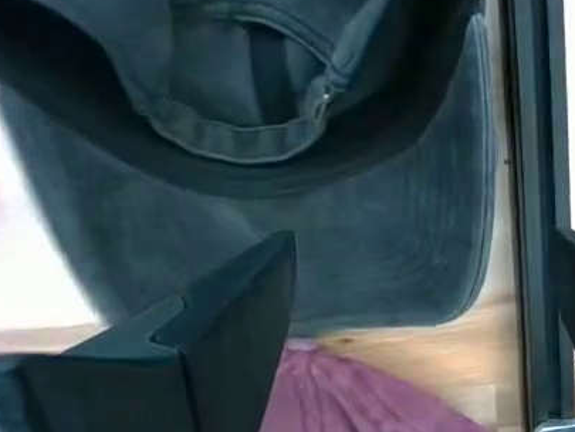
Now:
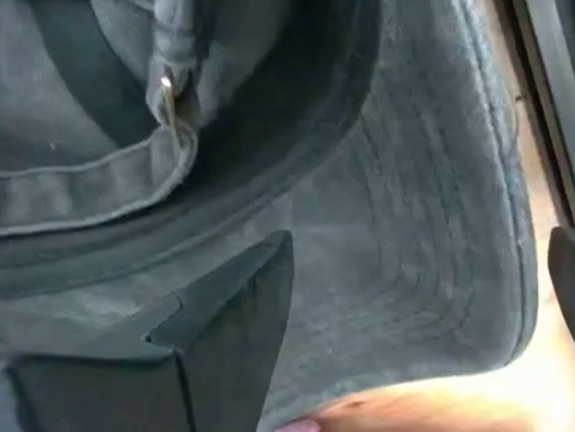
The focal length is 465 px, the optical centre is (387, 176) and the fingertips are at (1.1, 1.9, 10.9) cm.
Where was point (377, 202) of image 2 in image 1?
[410, 194]
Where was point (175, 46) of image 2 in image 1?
[338, 80]
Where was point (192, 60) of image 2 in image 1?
[343, 89]
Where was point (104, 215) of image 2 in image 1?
[248, 159]
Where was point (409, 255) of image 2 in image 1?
[419, 232]
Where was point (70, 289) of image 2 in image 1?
[216, 195]
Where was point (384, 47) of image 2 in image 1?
[443, 106]
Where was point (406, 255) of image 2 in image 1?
[417, 232]
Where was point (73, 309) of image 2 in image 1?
[213, 208]
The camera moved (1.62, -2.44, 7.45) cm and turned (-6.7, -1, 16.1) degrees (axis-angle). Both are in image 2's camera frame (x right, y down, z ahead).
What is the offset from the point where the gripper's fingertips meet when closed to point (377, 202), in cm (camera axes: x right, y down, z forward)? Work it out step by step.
Match in image 1: (410, 194)
Lens distortion: small
Corrected for the turn = (410, 194) rotated by (6.7, 1, -16.1) degrees = (415, 132)
Parallax in y = 132 - 202 = -70 px
Pixels from centre = 132 - 176 = -44 px
Depth = (focal length * move down - pixels from centre * move ahead) / parallax = (465 * (-2.44) - (-44) * 7.45) / (-70) = (-1134.6 - (-327.8)) / (-70) = -806.8 / (-70) = 11.5 cm
Right of the camera = (x - centre x) * depth / focal length = (377 - 387) * 11.5 / 465 = -0.2 cm
Down from the camera = (y - centre y) * depth / focal length = (202 - 176) * 11.5 / 465 = 0.6 cm
From the fingertips = (right, down, depth) - fingertips = (-0.2, 0.6, 11.5) - (1.1, 1.9, 10.9) = (-1.3, -1.3, 0.6) cm
Between the fingers? maybe
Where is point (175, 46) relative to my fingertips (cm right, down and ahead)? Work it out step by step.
Match in image 1: (338, 80)
Lens distortion: small
Corrected for the turn = (338, 80) rotated by (6.7, 1, -16.1) degrees = (312, 40)
Parallax in x = 312 - 175 = 137 px
Pixels from centre = 312 - 387 = -75 px
Depth = (focal length * move right - pixels from centre * move ahead) / parallax = (465 * 1.62 - (-75) * 7.45) / 137 = (753.3 - (-558.75)) / 137 = 1312.05 / 137 = 9.6 cm
Right of the camera = (x - centre x) * depth / focal length = (175 - 387) * 9.6 / 465 = -4.4 cm
Down from the camera = (y - centre y) * depth / focal length = (46 - 176) * 9.6 / 465 = -2.7 cm
From the fingertips = (right, down, depth) - fingertips = (-4.4, -2.7, 9.6) - (1.1, 1.9, 10.9) = (-5.5, -4.6, -1.3) cm
Between the fingers? no
